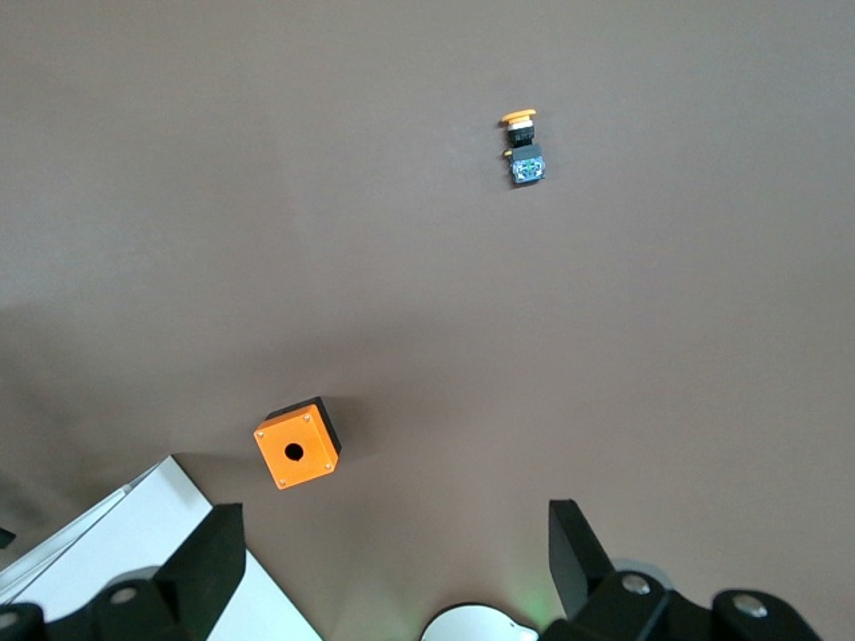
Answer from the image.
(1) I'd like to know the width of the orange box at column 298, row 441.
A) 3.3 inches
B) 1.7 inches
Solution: A
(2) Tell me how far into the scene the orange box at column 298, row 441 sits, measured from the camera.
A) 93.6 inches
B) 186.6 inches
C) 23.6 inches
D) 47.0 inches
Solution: C
